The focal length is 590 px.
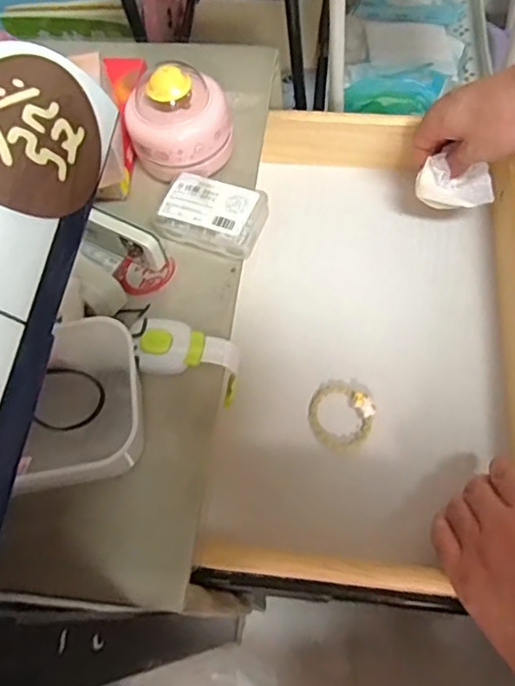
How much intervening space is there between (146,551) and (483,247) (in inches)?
16.00

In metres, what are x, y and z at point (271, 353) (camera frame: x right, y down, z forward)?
(0.014, 0.007, 0.561)

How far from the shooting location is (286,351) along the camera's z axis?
1.853ft

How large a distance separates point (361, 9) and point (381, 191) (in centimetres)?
35.6

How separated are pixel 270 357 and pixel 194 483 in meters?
0.17

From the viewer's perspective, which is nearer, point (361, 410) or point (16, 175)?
point (16, 175)

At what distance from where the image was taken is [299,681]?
93.7 centimetres

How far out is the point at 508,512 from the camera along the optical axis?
1.301 ft

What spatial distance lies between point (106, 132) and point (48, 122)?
22 millimetres

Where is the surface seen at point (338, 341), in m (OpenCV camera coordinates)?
(0.078, -0.004, 0.568)

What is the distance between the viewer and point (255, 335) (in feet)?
1.90

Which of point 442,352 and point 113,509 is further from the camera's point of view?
point 442,352

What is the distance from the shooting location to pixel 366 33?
0.73 meters

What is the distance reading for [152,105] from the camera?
443 millimetres

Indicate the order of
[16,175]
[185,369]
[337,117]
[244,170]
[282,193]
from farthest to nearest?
[282,193] > [337,117] > [244,170] > [185,369] > [16,175]

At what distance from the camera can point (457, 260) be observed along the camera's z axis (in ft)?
1.88

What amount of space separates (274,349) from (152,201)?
17.8cm

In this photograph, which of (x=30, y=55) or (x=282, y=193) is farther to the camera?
(x=282, y=193)

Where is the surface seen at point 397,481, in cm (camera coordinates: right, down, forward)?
(12.0, 11.5, 51.7)

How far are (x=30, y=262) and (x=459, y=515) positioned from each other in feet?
1.20

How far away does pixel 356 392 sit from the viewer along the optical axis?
21.02 inches

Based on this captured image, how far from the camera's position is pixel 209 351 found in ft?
1.39

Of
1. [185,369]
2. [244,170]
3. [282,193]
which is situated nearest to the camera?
[185,369]
